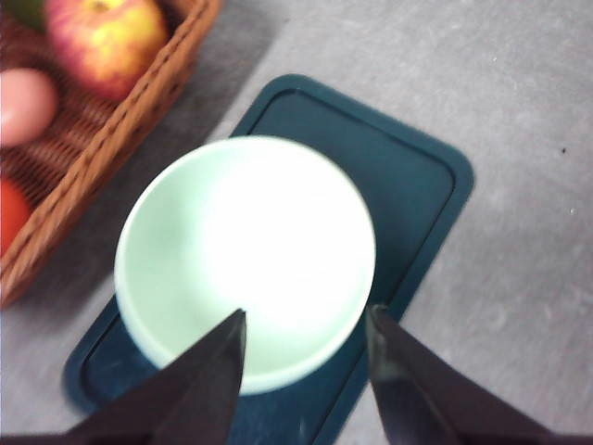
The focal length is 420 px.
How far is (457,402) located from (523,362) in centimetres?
20.7

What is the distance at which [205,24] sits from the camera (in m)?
0.260

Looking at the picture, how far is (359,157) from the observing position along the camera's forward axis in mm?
288

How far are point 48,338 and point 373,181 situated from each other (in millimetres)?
236

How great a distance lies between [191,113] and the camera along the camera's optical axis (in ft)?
1.019

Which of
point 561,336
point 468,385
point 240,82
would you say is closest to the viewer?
point 468,385

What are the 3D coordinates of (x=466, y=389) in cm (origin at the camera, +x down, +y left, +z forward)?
(3.2, -3.0, 7.9)

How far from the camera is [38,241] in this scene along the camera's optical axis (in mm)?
226

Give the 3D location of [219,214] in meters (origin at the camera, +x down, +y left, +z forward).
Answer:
(-0.004, 0.051, 0.252)

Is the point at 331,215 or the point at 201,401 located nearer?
the point at 201,401

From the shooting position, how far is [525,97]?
0.296m

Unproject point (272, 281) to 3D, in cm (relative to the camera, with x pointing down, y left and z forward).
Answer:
(3.7, 2.0, 26.0)

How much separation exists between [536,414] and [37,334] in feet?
1.014

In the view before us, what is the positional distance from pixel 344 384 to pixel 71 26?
0.859 feet

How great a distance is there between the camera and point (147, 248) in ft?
0.747

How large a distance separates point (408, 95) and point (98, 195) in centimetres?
22.9

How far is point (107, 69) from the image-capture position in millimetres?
254

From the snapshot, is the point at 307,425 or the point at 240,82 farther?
the point at 240,82

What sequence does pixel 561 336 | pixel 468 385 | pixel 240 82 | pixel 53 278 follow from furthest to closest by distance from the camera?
pixel 240 82
pixel 53 278
pixel 561 336
pixel 468 385

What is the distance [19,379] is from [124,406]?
0.250 meters

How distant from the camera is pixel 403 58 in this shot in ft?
1.022

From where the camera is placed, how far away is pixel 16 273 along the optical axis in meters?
0.222

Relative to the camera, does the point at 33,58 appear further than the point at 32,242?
Yes
